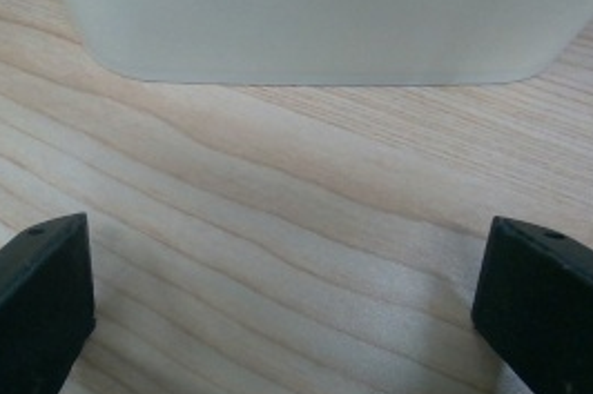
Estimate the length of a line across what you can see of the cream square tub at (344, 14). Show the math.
Actual size ≈ 12.3 cm
Opposite edges: (76, 21), (587, 21)
Size in the image = 587 − 76 = 511 px
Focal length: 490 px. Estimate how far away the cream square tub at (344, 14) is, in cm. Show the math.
Depth = focal length × actual size / size in the image = 490 × 12.3 / 511 = 11.8 cm
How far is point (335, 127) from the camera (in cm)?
12.6
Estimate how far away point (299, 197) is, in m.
0.12
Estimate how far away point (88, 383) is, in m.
0.10
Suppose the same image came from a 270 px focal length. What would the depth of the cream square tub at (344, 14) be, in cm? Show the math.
Depth = focal length × actual size / size in the image = 270 × 12.3 / 511 = 6.5 cm
